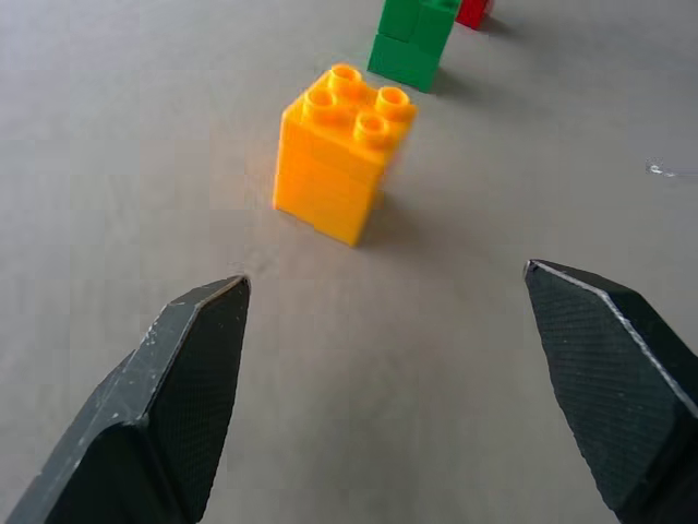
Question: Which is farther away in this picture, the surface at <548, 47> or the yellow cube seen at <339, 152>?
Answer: the surface at <548, 47>

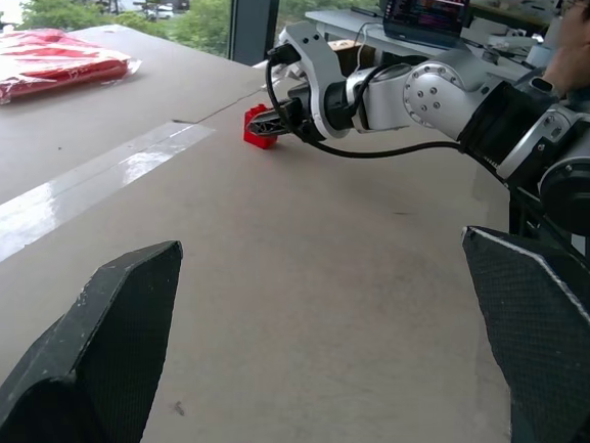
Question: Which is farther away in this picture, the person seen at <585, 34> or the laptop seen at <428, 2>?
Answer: the laptop

